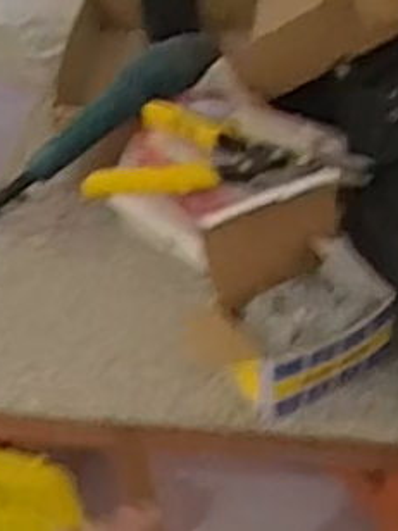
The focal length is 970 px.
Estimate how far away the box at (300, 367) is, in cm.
79.9
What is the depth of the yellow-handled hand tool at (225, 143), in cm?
83.7
